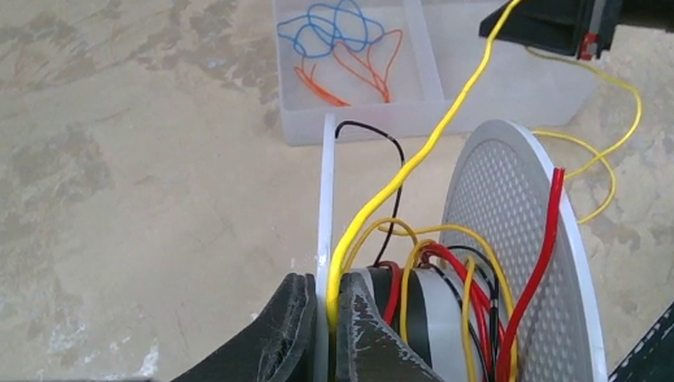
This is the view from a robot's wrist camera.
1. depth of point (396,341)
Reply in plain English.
Somewhere near 9.4 cm.
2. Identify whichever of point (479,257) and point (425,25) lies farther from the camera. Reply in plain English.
Point (425,25) is deeper.
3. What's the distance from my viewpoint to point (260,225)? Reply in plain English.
The camera is 49.3 cm from point (260,225).
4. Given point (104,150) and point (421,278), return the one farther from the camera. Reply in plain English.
Point (104,150) lies farther out.
